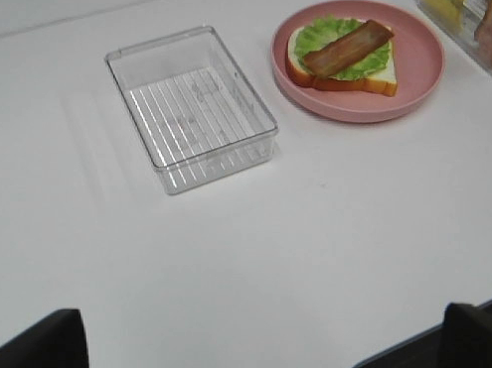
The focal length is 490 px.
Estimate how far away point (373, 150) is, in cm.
54.7
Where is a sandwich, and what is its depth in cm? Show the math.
Pixel: (334, 54)
Opposite edges: (287, 50), (392, 58)
Size in pixels = √((392 - 287)² + (58 - 50)²) = 105 px
Actual size ≈ 12.7 cm
Depth = focal length · actual size / size in pixels = 490 · 12.7 / 105 = 59.3 cm
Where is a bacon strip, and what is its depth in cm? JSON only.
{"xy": [358, 44], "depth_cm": 58.9}
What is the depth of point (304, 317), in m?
0.432
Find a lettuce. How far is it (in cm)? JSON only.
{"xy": [325, 30], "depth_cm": 62.0}
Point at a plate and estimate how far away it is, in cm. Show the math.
Pixel: (419, 60)
Opposite edges: (272, 61), (443, 61)
Size in pixels = 443 - 272 = 171 px
Actual size ≈ 20.4 cm
Depth = focal length · actual size / size in pixels = 490 · 20.4 / 171 = 58.5 cm
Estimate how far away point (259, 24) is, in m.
0.675
